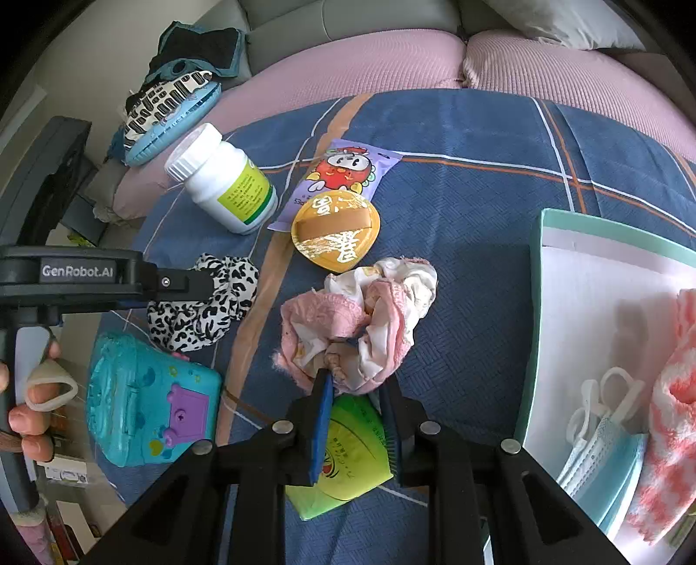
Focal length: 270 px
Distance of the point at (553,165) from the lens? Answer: 135 millimetres
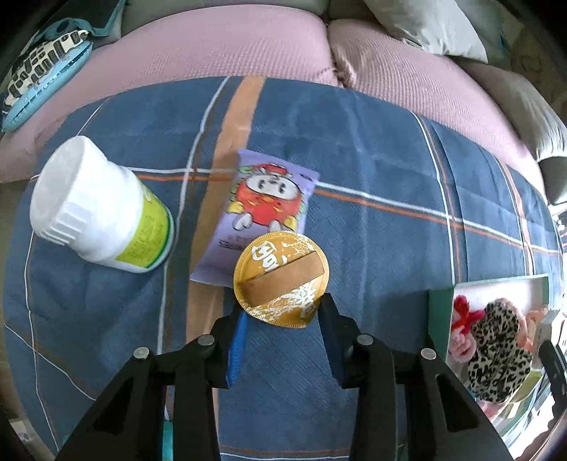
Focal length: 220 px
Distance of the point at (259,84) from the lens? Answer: 191 millimetres
